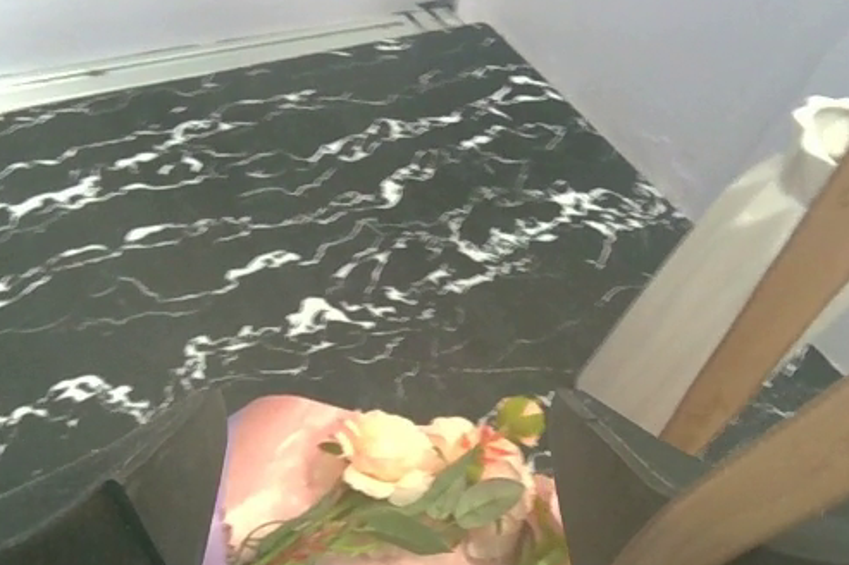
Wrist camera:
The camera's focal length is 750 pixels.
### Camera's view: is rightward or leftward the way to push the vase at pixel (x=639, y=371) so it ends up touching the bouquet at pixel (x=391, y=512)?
leftward

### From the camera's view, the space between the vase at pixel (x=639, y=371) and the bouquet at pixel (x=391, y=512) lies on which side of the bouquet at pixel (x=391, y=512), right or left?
right

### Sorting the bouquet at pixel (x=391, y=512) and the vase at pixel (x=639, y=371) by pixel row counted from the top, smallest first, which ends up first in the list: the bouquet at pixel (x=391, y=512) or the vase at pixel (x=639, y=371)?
the vase

